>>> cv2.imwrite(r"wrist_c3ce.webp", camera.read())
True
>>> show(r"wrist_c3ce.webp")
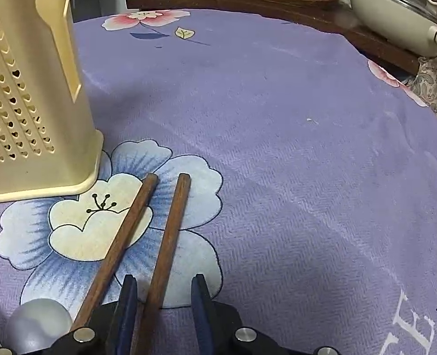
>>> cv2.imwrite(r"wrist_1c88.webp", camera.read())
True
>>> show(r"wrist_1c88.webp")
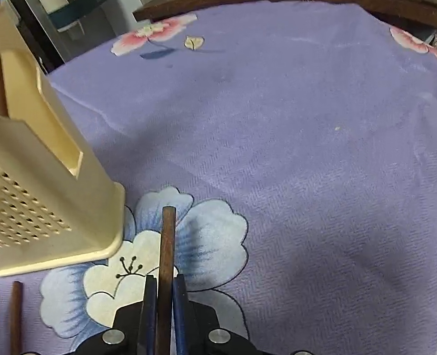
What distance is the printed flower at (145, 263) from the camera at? 15.3 cm
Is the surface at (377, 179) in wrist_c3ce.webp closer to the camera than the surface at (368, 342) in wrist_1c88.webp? Nope
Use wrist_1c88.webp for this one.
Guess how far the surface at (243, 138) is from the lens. 20.0 cm
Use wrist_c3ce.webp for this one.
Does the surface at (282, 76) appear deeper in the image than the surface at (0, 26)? Yep
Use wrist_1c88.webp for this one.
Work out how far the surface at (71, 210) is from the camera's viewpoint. 13.0 cm
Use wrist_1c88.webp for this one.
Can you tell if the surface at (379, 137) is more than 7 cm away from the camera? Yep
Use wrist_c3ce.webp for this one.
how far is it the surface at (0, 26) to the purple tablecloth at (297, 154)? 18.7 cm
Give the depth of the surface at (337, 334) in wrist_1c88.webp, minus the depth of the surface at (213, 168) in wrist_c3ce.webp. -7.2 cm
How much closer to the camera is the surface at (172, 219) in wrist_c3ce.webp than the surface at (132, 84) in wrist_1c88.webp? 16.1 cm
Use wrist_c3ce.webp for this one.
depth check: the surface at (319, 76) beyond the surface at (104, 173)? Yep
